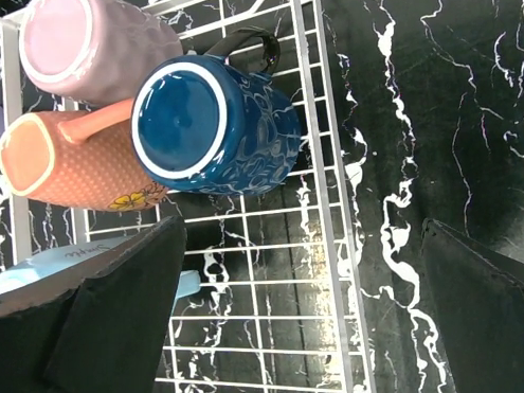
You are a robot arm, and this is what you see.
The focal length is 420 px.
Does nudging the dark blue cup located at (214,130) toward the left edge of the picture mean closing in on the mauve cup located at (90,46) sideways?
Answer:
yes
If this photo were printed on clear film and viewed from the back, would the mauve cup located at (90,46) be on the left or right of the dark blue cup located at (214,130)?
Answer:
right
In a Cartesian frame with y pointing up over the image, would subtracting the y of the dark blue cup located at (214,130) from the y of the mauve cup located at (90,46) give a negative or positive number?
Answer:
positive
